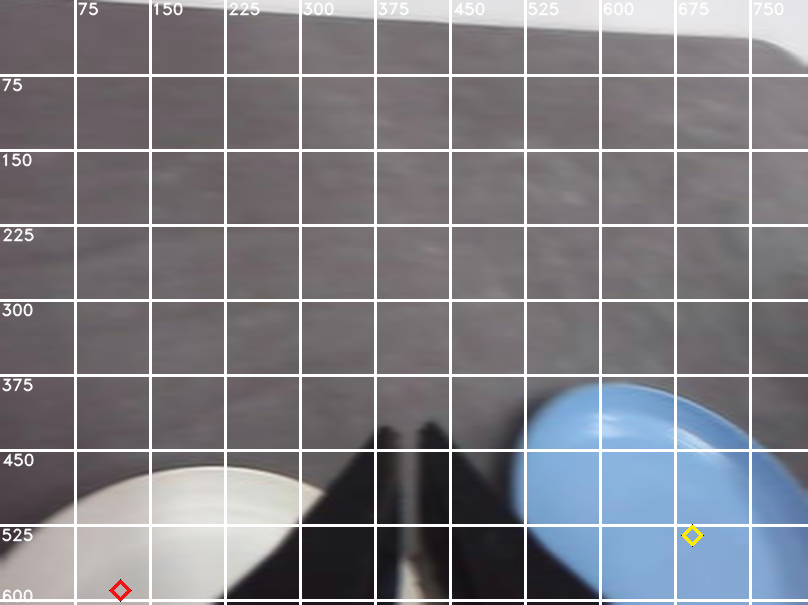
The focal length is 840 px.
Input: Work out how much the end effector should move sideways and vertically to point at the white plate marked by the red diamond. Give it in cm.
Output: Left: 12.8 cm, down: 20.1 cm
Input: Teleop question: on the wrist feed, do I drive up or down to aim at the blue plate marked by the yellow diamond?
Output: Down
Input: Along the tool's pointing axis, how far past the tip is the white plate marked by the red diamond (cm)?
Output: ~19.0 cm
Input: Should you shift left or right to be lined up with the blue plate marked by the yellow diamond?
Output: Right
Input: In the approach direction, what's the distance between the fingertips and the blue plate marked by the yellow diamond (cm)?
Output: ~29.2 cm
